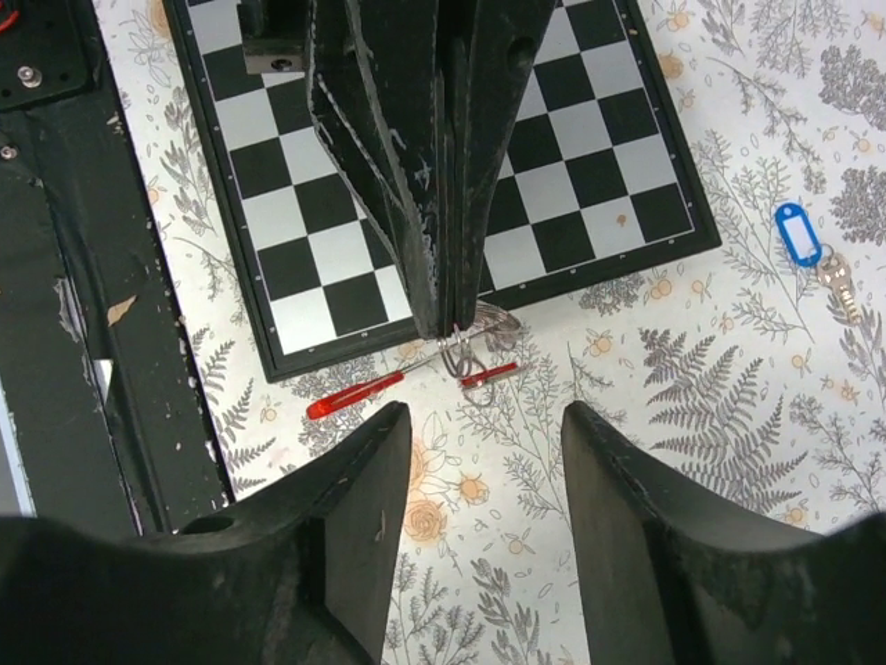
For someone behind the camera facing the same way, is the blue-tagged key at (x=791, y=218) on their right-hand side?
yes
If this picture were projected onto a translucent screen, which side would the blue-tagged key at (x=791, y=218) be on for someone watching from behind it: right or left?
left
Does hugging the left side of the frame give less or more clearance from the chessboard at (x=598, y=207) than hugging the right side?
more
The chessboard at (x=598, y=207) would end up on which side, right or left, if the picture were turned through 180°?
left
